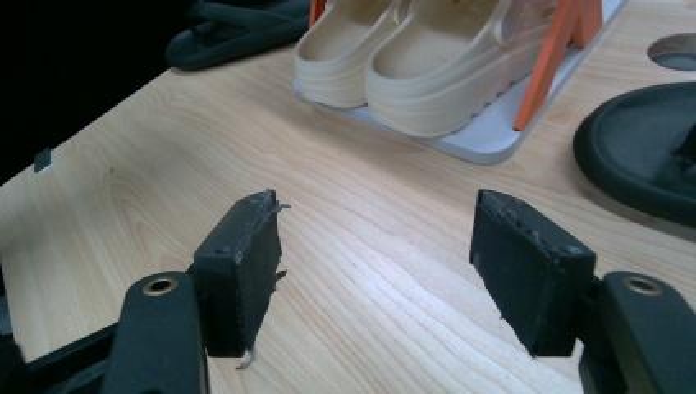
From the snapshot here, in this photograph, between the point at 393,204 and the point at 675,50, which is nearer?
the point at 393,204

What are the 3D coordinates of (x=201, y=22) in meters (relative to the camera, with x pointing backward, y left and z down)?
(-0.512, 0.211, -0.252)

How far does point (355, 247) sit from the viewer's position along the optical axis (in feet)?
0.823

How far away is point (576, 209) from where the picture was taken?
222mm

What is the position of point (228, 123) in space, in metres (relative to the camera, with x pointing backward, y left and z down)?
(-0.394, 0.131, -0.080)

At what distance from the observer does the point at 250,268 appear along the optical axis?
0.245ft

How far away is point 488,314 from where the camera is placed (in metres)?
0.199

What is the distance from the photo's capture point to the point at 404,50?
0.964ft

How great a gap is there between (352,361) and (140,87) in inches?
22.12

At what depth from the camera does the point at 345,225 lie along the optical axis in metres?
0.264

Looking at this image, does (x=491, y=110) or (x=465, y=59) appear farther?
(x=491, y=110)

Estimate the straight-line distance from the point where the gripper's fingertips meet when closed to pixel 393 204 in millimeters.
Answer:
154

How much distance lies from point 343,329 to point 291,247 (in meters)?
0.076

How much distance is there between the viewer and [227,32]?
485mm

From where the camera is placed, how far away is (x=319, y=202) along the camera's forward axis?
0.286 metres

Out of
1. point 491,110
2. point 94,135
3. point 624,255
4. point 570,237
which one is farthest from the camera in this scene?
point 94,135

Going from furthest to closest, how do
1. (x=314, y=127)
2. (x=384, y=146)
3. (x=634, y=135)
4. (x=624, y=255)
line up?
(x=314, y=127) > (x=384, y=146) > (x=634, y=135) > (x=624, y=255)

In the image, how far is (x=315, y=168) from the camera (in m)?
0.311

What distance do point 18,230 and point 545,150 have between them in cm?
51.8

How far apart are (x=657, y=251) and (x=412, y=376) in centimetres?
15.0

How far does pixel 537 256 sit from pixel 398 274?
0.162 meters

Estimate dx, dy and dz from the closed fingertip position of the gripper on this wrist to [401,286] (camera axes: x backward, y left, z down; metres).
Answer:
(-0.111, -0.025, 0.050)

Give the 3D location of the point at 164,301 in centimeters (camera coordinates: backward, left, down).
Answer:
(-6.3, 3.2, 1.9)

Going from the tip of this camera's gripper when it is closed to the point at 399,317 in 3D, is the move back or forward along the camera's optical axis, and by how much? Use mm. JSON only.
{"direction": "forward", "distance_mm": 99}

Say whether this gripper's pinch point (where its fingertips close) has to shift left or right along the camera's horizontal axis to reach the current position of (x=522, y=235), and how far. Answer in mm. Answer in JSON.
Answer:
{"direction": "right", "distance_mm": 29}

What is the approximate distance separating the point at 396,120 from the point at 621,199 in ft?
0.492

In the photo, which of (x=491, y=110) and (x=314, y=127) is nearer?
(x=491, y=110)
